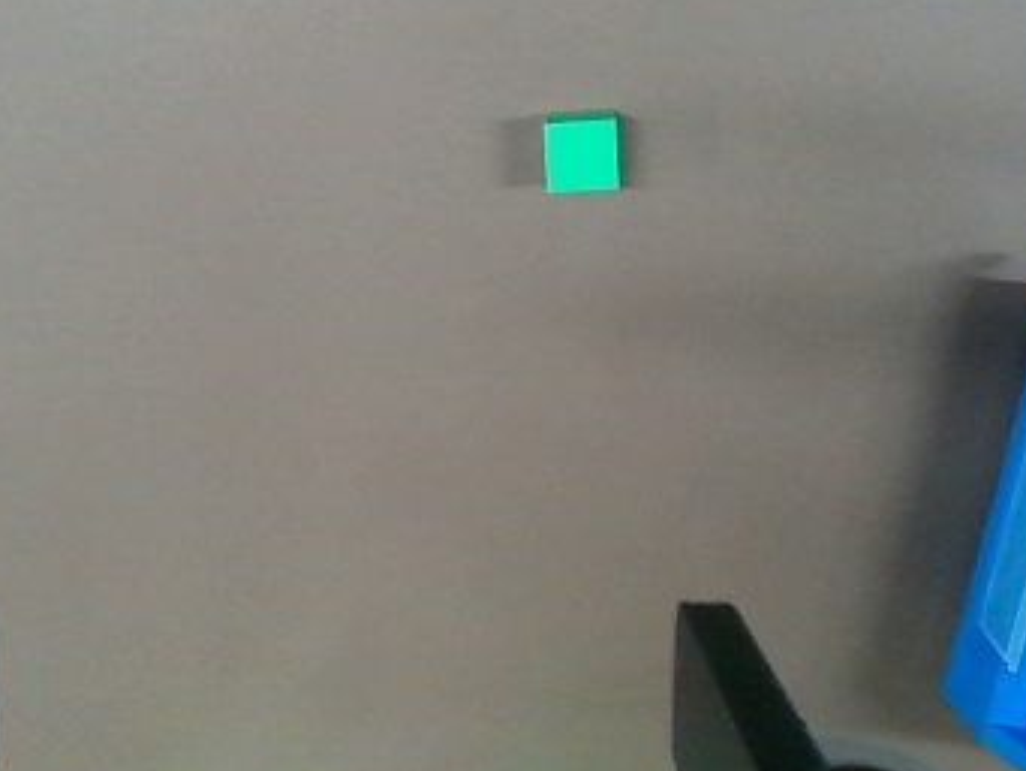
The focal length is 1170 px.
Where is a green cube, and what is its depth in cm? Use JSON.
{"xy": [582, 143], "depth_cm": 57.5}
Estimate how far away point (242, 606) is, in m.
0.686
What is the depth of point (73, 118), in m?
0.627
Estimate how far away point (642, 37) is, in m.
0.589
